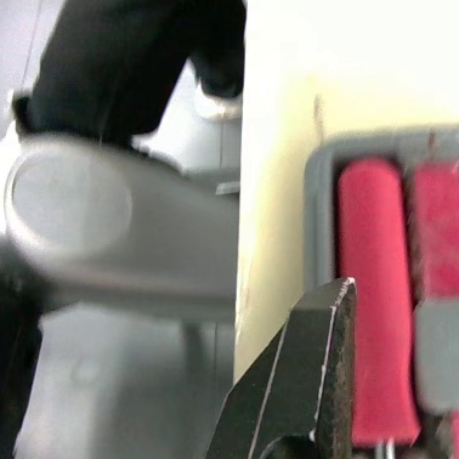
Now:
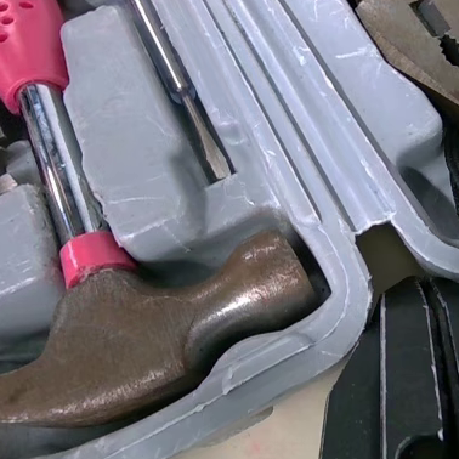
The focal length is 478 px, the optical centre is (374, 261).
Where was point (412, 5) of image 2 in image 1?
out of view
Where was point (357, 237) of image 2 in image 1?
out of view
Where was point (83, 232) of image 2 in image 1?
out of view
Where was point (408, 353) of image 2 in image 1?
on the gripper
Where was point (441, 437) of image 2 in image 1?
on the gripper
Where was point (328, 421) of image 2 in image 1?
on the gripper
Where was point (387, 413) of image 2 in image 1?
on the gripper
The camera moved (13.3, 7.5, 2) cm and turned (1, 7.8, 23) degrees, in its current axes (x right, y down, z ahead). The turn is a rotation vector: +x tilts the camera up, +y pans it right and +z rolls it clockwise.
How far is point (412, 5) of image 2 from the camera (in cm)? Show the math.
Same point in image 1: out of view, so can't triangulate
Estimated depth ≈ 10.7 cm
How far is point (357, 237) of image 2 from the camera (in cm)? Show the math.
Same point in image 1: out of view, so can't triangulate
Estimated depth ≈ 8.6 cm
